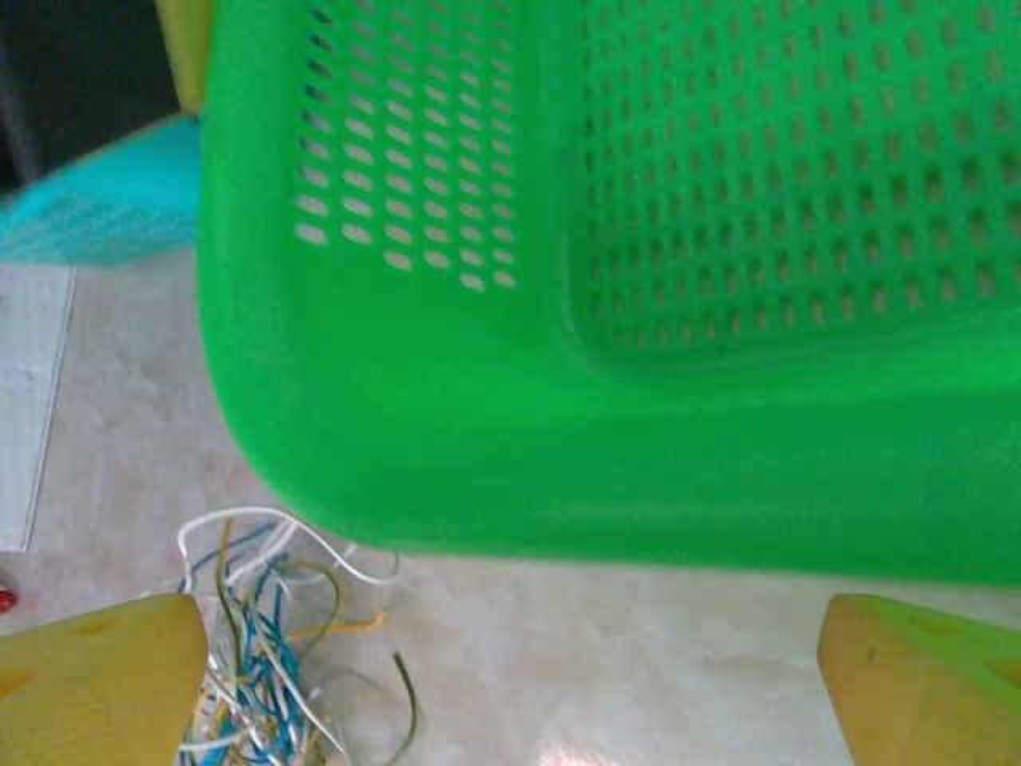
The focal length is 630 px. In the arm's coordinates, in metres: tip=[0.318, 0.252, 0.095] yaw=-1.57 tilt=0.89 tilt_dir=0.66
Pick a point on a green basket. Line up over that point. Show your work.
Green basket: at (640, 280)
Spot straight below the gripper: (710, 583)
Error right in the picture ≈ -0.011 m
Error up in the picture ≈ 0.082 m
Picture right, in the arm's axes = (cos(yaw), sin(yaw)) = (cos(-1.57), sin(-1.57)) = (0.001, -1.000)
Picture up, in the arm's axes = (-sin(yaw), cos(yaw)) = (1.000, 0.001)
Move = error right · picture right + error up · picture up = -0.011 · (0.001, -1.000) + 0.082 · (1.000, 0.001) = (0.082, 0.011) m
New position = tip + move = (0.318, 0.252) + (0.082, 0.011) = (0.400, 0.263) m
Distance to move = √(0.082² + 0.011²) = 0.083 m
Lined up to begin with (within 0.02 m)? 0.083 ≥ 0.02, so no
